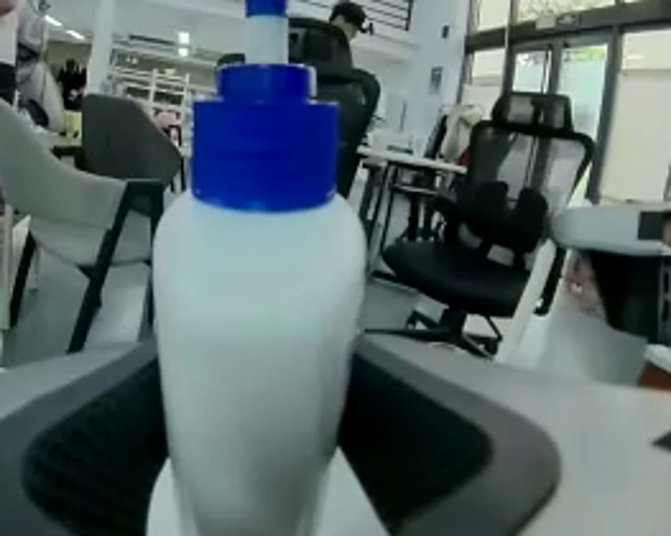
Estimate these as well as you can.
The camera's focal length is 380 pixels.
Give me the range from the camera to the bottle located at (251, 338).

The distance from the camera to the bottle located at (251, 338) is 6.5cm.

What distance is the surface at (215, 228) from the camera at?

The surface at (215, 228) appears at a camera distance of 6.3cm.

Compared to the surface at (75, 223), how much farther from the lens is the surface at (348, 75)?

Taking the surface at (75, 223) as the reference, the surface at (348, 75) is farther away by 26.9cm.

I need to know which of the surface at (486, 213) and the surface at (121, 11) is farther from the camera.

Of the surface at (486, 213) and the surface at (121, 11), the more remote from the camera is the surface at (121, 11).

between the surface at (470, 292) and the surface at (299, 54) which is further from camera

Between the surface at (470, 292) and the surface at (299, 54), the more distant from the lens is the surface at (470, 292).

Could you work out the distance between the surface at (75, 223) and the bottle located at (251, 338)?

The estimated distance from the bottle located at (251, 338) to the surface at (75, 223) is 87.7cm.

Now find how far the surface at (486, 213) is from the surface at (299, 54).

Going straight from the surface at (299, 54) to the surface at (486, 213) covers 103.0cm.

